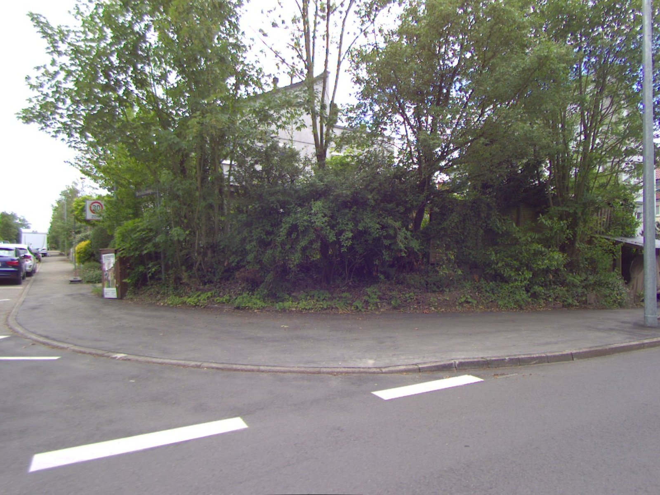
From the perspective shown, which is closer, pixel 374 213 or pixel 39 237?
pixel 374 213

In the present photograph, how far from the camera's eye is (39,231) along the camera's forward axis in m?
40.0

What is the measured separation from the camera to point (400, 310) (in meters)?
9.36

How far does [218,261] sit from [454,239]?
261 inches

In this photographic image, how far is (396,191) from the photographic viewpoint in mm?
10101

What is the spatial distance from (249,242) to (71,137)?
4.57 metres

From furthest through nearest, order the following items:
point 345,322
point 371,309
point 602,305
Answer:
point 602,305 > point 371,309 > point 345,322

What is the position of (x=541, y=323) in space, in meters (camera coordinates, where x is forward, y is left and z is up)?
(8.31, -4.26, -1.46)

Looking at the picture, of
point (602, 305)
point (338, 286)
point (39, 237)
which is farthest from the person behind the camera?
point (39, 237)

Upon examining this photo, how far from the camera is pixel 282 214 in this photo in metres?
9.53

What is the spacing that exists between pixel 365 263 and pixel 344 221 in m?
2.12

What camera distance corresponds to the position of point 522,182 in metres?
12.1

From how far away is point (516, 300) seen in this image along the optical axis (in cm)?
1065

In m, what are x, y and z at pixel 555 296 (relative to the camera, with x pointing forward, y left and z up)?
(11.54, -6.29, -1.33)

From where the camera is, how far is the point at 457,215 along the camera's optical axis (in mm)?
11585

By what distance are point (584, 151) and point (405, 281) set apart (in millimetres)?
5852

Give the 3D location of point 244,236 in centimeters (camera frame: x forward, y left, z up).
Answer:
(943, 199, 23)

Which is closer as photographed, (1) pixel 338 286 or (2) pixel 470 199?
(1) pixel 338 286

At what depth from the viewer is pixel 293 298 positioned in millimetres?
9683

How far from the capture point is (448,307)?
32.5 ft

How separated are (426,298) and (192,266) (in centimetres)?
583

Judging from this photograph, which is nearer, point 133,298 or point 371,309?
point 371,309

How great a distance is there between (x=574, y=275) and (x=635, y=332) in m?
4.17
